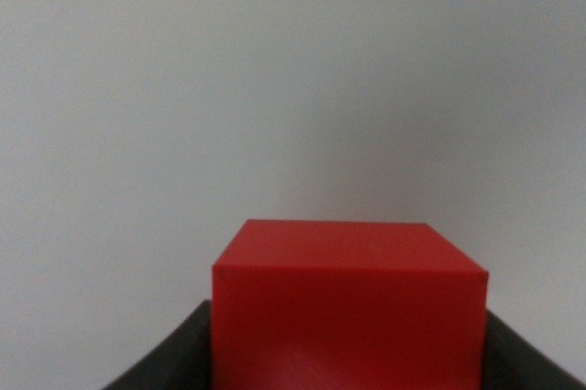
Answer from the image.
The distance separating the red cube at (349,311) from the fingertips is 2.4 centimeters.
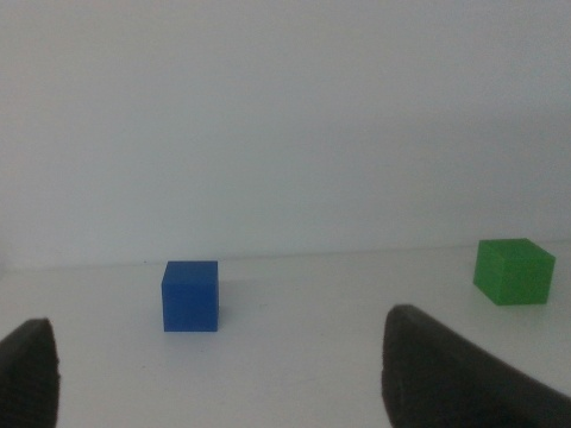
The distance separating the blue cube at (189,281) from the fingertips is 38.5 centimeters.
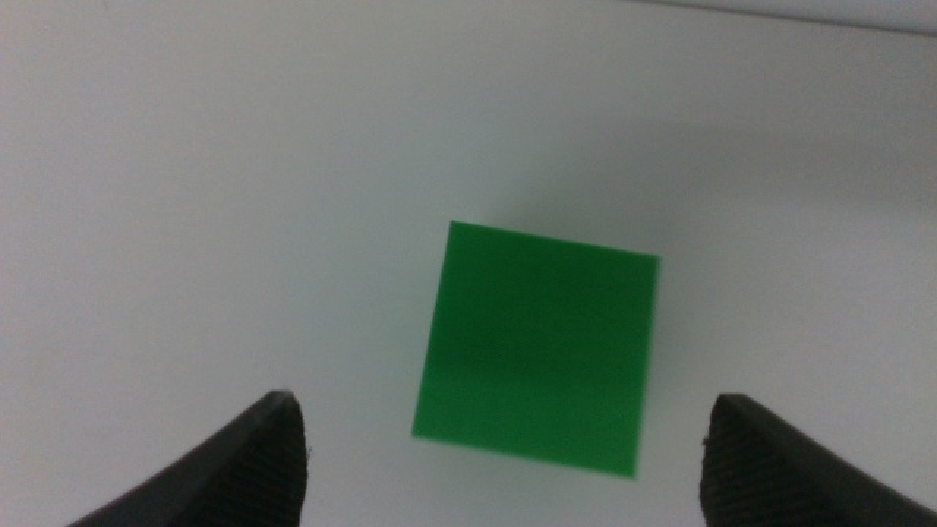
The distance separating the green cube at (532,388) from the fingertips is 2.7 centimeters.
